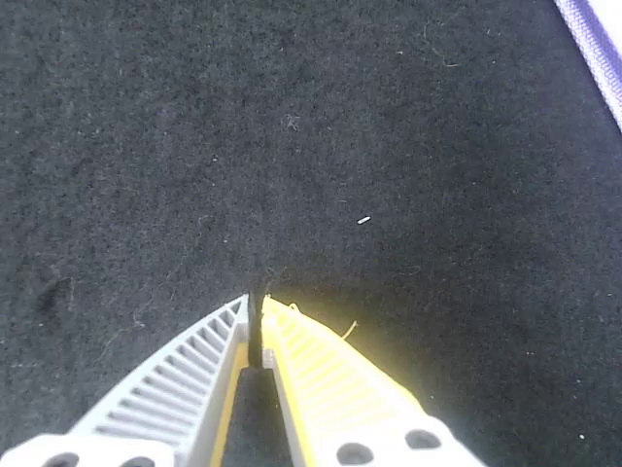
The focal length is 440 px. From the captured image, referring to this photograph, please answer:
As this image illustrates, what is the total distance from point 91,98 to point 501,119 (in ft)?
0.46

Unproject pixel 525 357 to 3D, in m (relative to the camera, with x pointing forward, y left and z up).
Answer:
(0.146, -0.074, -0.043)

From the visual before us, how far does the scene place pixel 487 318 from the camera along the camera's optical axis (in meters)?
0.15

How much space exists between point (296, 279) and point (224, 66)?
0.08 metres

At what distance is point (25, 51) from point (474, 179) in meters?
0.16

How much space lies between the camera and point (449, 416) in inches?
5.61

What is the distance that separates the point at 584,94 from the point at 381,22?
0.255ft

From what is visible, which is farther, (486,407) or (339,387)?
(486,407)

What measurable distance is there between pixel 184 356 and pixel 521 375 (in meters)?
0.11

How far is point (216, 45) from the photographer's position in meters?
0.15

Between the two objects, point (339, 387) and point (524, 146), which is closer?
point (339, 387)

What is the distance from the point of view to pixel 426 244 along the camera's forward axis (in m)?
0.15

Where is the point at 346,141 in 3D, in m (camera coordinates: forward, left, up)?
(0.152, -0.016, 0.030)

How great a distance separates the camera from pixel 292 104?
153 mm

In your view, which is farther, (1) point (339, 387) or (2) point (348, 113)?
(2) point (348, 113)

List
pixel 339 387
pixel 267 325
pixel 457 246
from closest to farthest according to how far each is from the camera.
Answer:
pixel 339 387 < pixel 267 325 < pixel 457 246

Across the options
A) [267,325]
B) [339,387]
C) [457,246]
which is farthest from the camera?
[457,246]

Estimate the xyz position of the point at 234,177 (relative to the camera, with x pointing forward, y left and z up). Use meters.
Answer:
(0.149, 0.022, 0.017)

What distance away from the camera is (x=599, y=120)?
0.16 metres

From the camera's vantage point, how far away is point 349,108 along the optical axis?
0.15 metres

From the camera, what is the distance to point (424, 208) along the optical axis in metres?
0.15

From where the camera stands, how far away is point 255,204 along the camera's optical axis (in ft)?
0.48

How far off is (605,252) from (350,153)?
0.09m
